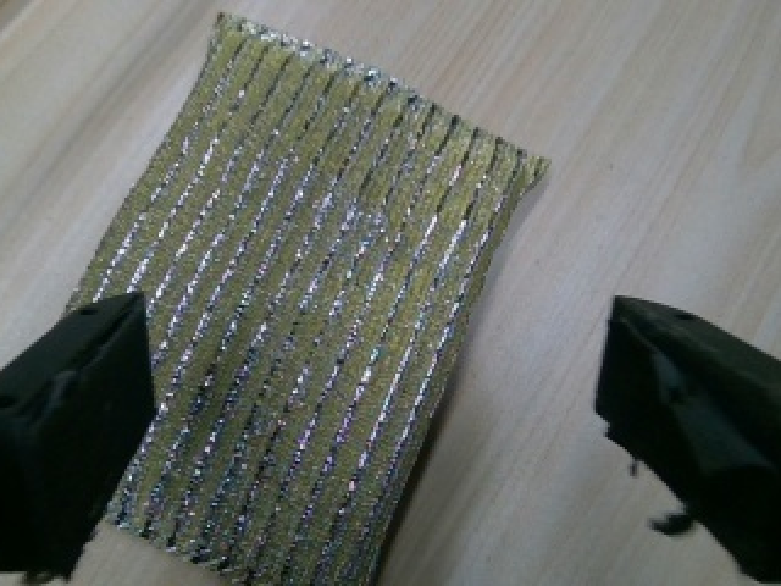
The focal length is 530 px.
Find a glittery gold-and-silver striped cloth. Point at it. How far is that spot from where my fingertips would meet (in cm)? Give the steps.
Where the fingertips would meet: pixel (375, 323), depth ≈ 11.2 cm
Glittery gold-and-silver striped cloth: pixel (303, 235), depth ≈ 13.6 cm
Forward = object depth - fingertip depth = 13.6 - 11.2 = 2.4 cm
Right of the fingertips ≈ -1.6 cm
Down from the fingertips ≈ -2.1 cm
Distance = √(forward² + right² + down²) = √(2.4² + (-1.6)² + (-2.1)²) = 3.6 cm
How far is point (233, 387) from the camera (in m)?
0.127
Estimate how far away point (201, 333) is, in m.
0.130
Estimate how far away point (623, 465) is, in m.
0.128
